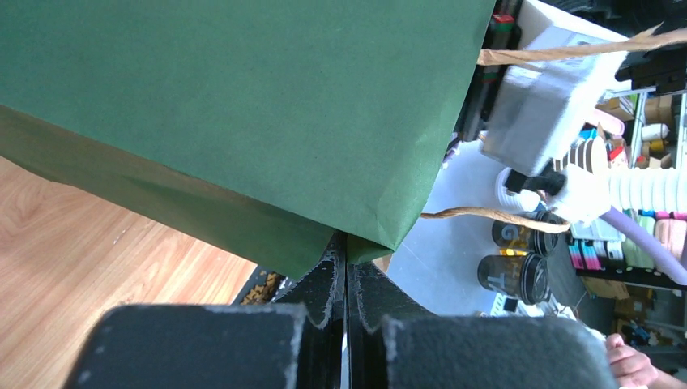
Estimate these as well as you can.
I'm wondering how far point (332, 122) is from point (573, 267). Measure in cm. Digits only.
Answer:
442.4
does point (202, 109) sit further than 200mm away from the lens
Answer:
no
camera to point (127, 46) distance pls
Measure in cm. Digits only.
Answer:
11.9
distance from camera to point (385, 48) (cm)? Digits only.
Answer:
11.4
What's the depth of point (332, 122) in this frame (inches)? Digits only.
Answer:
4.3
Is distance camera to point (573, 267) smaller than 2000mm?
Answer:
no
